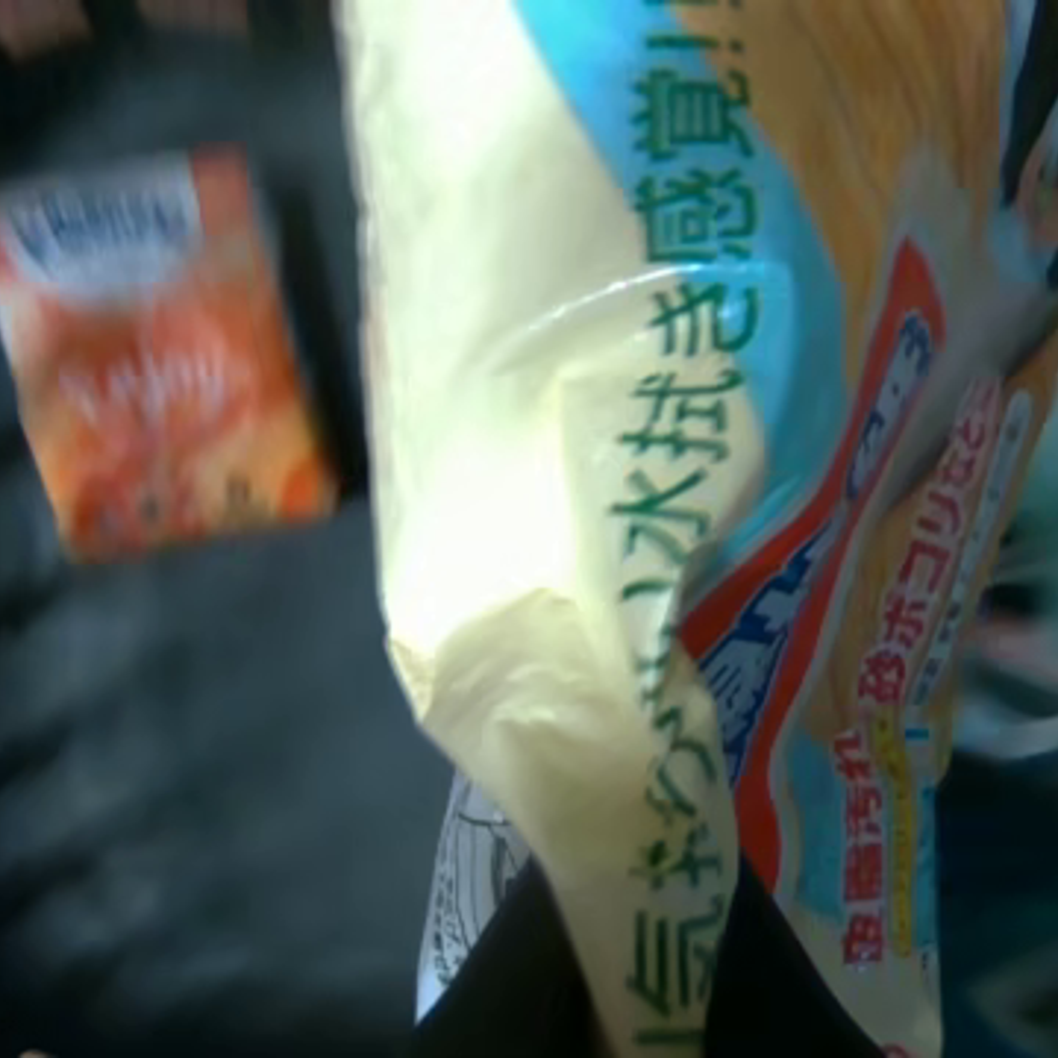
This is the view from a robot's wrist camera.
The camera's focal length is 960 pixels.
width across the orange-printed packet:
5.1 centimetres
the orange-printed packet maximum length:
7.4 centimetres
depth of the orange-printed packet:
18.5 centimetres
